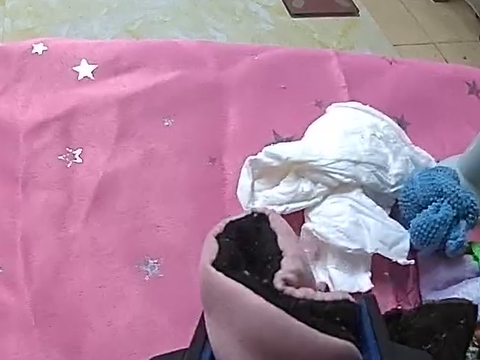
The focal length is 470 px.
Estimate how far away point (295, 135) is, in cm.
19.9
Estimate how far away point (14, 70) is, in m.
0.178
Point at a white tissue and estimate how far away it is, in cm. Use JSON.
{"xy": [347, 169], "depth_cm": 17.2}
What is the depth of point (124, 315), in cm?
14.5
